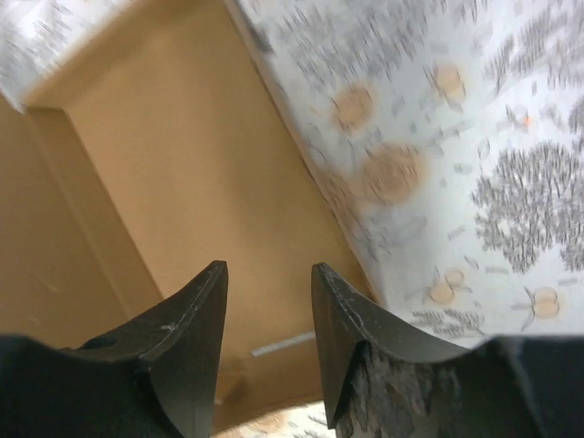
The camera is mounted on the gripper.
[request] How far away does the point at column 169, row 81 sit from the point where this was shot (millimetres)? Number only.
[reply] 224
[request] Distance from the point at column 130, row 191 to the point at column 559, row 66 (millimetres)? Number only.
[reply] 235
[request] farther from camera: the point at column 130, row 191 or the point at column 419, row 206?
[reply] point at column 130, row 191
[request] what is distance of the point at column 241, row 173 to the camera
(in millimetres) Number only.
[reply] 225
